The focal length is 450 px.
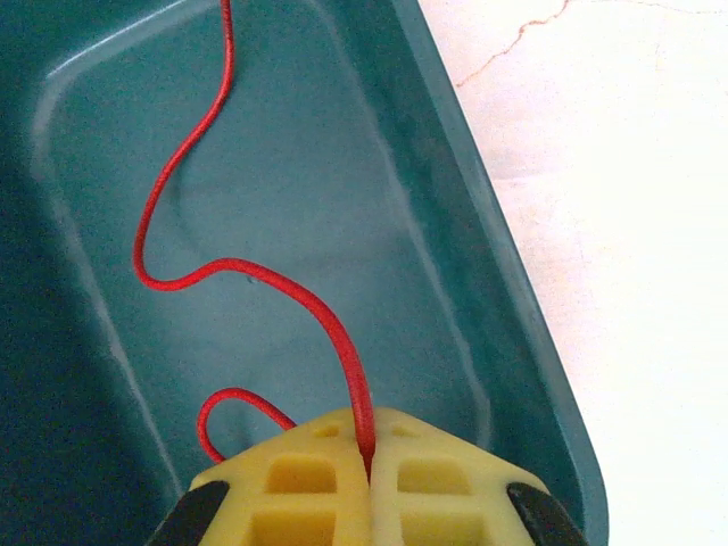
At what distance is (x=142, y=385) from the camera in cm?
18.0

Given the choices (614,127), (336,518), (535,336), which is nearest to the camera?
(336,518)

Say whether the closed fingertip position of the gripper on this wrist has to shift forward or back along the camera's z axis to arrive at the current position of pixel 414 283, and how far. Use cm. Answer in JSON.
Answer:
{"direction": "forward", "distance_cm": 7.1}

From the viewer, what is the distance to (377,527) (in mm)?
55

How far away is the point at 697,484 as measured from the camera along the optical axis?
6.31 inches

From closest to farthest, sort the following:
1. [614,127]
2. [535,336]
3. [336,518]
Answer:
[336,518] → [535,336] → [614,127]

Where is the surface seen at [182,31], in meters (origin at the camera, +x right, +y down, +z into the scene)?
(-0.069, -0.093, 0.170)

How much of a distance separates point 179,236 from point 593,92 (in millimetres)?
163

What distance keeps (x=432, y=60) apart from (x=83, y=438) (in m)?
0.170

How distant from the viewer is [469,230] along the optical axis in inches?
4.51

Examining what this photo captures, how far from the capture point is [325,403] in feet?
0.563

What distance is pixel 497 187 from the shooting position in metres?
0.164

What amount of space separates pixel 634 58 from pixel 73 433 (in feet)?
0.783

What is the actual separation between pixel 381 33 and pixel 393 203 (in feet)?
0.193

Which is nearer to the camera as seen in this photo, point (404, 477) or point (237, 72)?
point (404, 477)

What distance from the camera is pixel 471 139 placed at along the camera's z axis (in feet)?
0.330

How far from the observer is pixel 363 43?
150 mm

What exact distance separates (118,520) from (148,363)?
0.185 feet

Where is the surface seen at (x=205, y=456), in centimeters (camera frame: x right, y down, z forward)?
(-6.3, 7.4, 17.8)

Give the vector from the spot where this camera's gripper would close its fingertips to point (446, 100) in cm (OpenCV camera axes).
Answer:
(1.8, -7.3, 0.7)

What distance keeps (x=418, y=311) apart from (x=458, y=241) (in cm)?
4.1

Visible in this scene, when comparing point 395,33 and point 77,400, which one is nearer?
point 395,33

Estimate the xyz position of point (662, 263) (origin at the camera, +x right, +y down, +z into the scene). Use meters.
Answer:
(0.107, -0.003, 0.158)

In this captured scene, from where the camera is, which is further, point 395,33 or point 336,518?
point 395,33

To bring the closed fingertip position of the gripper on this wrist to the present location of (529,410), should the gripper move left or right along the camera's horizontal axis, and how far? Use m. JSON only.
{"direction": "right", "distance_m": 0.045}

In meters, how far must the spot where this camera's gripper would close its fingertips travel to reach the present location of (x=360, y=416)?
0.022

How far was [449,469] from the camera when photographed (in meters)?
0.072
